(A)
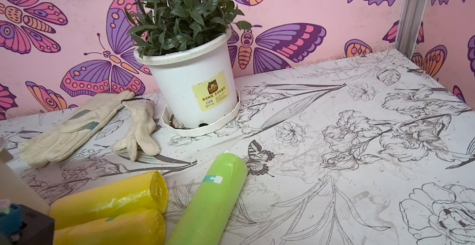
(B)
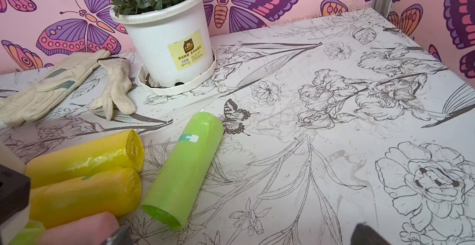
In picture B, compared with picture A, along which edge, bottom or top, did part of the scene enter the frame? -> bottom
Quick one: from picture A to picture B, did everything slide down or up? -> up
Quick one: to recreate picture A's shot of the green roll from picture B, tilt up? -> yes
